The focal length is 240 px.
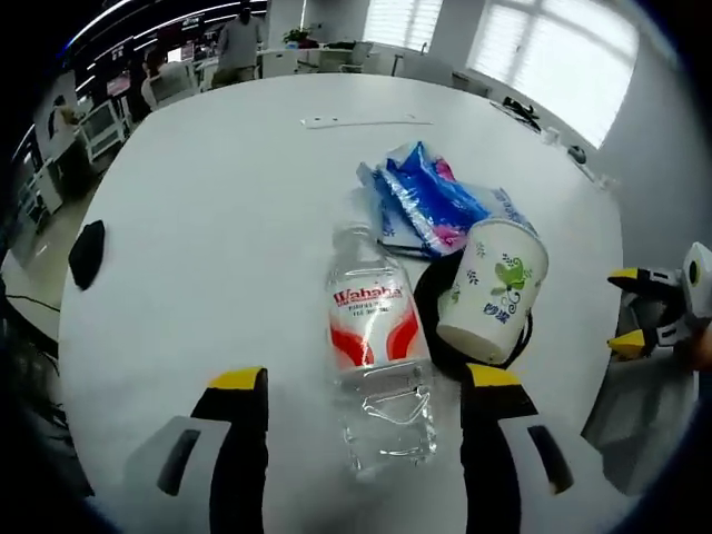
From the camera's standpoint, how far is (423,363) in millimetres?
107

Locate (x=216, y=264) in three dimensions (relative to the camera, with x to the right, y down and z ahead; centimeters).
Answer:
(-12.9, -0.1, 17.7)

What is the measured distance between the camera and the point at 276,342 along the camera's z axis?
15.2 centimetres

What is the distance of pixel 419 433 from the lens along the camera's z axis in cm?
12.9

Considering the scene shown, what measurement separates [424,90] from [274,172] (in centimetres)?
80.5

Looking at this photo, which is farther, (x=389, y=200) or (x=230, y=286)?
(x=389, y=200)

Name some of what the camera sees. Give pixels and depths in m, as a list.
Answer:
- black coil (436, 292): 0.186 m
- cup (492, 289): 0.121 m

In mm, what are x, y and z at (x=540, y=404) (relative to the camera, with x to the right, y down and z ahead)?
(163, 128, 143)

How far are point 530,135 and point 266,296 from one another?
120.7cm

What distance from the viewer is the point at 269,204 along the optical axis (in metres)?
0.226

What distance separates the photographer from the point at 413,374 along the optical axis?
10.3 centimetres

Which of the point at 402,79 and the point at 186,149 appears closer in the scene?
the point at 186,149

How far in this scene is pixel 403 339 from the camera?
0.361ft

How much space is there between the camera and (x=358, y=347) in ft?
0.350

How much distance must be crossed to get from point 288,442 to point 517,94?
279.6cm

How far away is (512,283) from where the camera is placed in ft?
0.393

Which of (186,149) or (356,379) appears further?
(186,149)

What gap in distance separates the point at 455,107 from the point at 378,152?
57.4 centimetres
